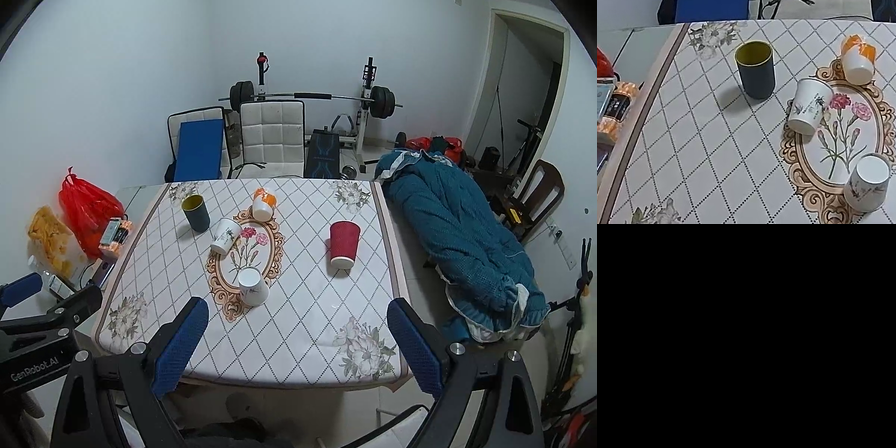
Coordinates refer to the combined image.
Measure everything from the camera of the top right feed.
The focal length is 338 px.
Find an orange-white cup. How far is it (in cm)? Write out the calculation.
Pixel: (857, 58)
Edges: (838, 58), (875, 62)
Span in pixels = sqrt((875 - 838)**2 + (62 - 58)**2) = 37 px
Actual span ~ 7.6 cm
Distance from the camera = focal length * actual span / span in pixels = 338 * 7.6 / 37 = 69.4 cm
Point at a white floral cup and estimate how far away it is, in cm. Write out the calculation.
Pixel: (808, 105)
Edges: (796, 131), (819, 80)
Span in pixels = sqrt((819 - 796)**2 + (131 - 80)**2) = 56 px
Actual span ~ 10.7 cm
Distance from the camera = focal length * actual span / span in pixels = 338 * 10.7 / 56 = 64.6 cm
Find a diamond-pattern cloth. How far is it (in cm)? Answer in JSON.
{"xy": [738, 222], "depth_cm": 55.4}
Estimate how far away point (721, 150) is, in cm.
64.1
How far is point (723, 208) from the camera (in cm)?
56.9
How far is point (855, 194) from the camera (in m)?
0.531
